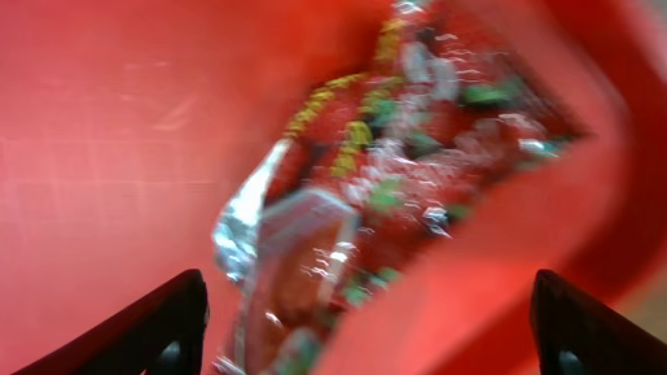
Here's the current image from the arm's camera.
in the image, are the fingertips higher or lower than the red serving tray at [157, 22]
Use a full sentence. The fingertips are lower in the image.
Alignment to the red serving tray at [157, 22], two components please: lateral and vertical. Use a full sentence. The end effector points straight at the red serving tray after shifting 5.8cm left and 5.1cm up.
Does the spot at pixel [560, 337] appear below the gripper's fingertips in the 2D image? Yes.
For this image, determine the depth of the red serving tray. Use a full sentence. The picture puts the red serving tray at a depth of 11.4cm.
